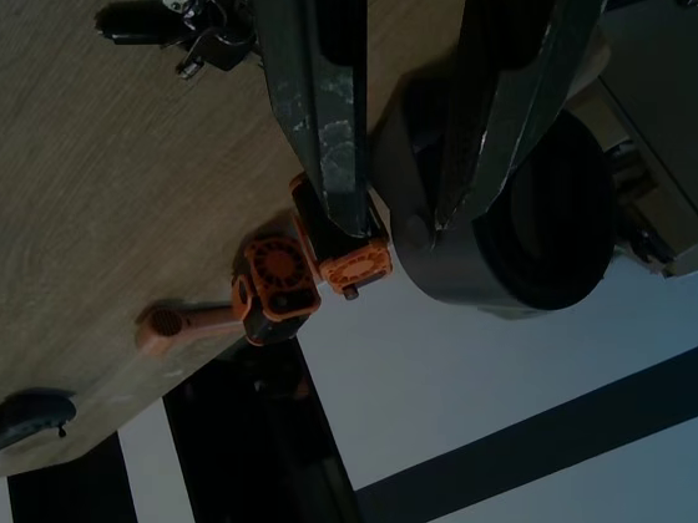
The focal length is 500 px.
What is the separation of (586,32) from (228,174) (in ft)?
1.100

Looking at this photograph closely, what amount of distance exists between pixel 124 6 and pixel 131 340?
45.1 cm

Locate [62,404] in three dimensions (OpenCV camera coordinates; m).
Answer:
(-0.375, 0.187, 0.639)

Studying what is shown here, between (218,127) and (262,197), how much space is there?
10.0 centimetres

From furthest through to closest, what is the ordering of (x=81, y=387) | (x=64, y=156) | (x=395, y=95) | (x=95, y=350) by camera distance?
(x=81, y=387) → (x=95, y=350) → (x=395, y=95) → (x=64, y=156)

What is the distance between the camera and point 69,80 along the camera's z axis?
0.255 m

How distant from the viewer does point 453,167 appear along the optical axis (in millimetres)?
91

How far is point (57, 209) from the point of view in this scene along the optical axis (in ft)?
1.112

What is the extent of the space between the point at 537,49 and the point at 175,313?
528 millimetres

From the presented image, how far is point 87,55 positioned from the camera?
24.7 centimetres

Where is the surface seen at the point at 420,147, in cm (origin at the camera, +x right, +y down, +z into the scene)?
(5.1, -8.0, 34.9)

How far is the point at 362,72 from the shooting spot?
0.067m

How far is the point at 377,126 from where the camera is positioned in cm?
38.8

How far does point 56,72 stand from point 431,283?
27.4 cm

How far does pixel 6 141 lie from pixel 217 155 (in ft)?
0.400

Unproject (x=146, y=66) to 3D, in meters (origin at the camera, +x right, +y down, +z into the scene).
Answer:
(-0.106, -0.103, 0.264)

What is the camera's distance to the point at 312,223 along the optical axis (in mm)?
406

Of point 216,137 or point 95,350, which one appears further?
point 95,350

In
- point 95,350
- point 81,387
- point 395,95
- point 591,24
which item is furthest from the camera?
point 81,387

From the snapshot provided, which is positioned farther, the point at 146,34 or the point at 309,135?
the point at 146,34

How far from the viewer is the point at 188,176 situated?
0.358 m

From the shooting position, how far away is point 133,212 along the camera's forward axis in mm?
372

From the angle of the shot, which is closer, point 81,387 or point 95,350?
point 95,350
